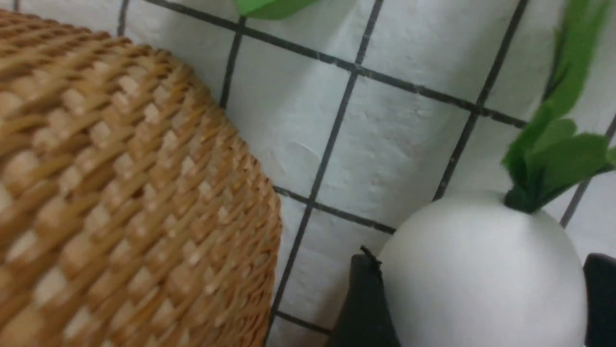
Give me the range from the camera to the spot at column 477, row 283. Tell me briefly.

96 millimetres, roughly.

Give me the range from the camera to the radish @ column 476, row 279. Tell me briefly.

97 millimetres, roughly.

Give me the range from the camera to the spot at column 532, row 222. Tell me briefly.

103 millimetres, roughly.

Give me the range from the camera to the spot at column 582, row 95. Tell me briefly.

130 millimetres, roughly.

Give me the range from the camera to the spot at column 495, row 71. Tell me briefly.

132 millimetres, roughly.

